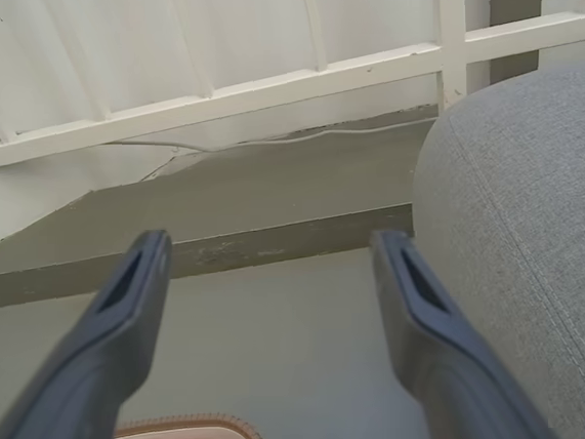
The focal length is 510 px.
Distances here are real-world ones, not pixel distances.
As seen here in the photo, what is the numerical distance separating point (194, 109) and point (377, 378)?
19.95 inches

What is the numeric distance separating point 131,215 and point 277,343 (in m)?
0.406

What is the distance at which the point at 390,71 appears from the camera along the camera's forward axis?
0.802 metres

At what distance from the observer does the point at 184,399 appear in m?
0.658

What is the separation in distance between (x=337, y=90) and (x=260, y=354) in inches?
16.80

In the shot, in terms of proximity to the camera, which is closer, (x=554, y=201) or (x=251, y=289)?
(x=554, y=201)

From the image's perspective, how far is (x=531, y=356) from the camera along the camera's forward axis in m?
0.275

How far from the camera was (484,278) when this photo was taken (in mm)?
335

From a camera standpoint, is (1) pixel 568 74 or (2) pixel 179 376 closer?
(1) pixel 568 74

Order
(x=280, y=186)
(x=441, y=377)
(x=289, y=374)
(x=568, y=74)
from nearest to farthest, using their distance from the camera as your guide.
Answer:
(x=441, y=377) < (x=568, y=74) < (x=289, y=374) < (x=280, y=186)

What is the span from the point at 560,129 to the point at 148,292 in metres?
0.361

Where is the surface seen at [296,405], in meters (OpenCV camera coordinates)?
(0.004, 0.225, 0.622)

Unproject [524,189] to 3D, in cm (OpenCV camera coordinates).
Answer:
(15.2, -2.1, 34.4)

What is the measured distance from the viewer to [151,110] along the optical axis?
2.783 ft

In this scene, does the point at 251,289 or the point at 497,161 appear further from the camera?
the point at 251,289

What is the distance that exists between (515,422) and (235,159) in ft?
3.259

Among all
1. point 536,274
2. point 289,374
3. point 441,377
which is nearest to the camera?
point 441,377

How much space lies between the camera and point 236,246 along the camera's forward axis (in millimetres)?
828

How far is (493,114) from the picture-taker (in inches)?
16.86

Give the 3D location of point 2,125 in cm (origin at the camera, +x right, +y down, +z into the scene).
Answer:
(-52.4, -17.0, 86.1)

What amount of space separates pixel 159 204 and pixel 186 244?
0.166 metres

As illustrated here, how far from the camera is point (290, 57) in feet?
3.037

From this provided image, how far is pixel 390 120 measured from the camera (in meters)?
1.017
